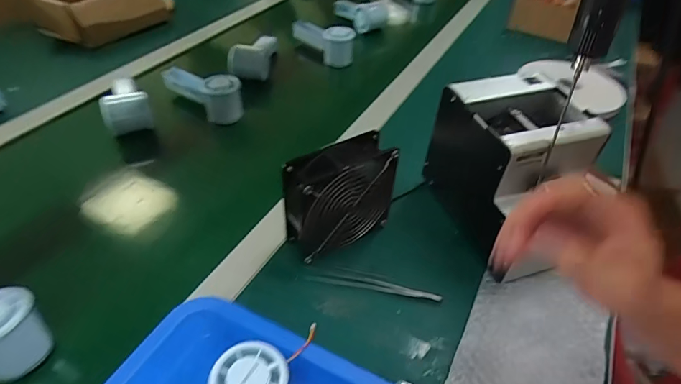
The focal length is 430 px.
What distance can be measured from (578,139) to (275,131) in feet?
2.258

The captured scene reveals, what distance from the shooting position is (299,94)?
35.59 inches

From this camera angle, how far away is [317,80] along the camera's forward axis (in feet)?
2.863

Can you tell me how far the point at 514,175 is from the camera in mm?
422

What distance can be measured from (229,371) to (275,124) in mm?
716

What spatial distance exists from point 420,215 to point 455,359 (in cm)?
19.2

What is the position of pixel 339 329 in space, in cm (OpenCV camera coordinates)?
(-0.1, 13.5, 42.0)

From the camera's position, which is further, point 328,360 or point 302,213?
point 302,213

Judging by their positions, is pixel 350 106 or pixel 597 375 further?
pixel 350 106

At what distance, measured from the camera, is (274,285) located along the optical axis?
0.443 meters

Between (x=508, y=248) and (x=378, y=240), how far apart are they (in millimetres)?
215

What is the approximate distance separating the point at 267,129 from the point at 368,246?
573mm

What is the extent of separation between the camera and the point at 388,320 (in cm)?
42.8

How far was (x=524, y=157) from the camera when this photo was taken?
1.338 feet

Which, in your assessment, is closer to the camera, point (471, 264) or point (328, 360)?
point (328, 360)

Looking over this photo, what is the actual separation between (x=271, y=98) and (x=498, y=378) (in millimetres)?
708

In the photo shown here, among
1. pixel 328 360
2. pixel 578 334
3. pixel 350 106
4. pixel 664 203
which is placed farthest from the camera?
pixel 664 203

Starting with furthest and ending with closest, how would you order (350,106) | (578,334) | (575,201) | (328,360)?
(350,106) > (578,334) > (328,360) > (575,201)

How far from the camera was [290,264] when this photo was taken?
46.5cm

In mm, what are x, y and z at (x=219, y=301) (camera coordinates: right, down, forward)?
(-111, 101, 392)

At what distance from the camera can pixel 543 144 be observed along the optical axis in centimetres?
41.5

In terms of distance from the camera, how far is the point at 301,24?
858 millimetres

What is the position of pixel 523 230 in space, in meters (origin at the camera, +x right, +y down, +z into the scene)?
(0.120, 0.025, 0.281)
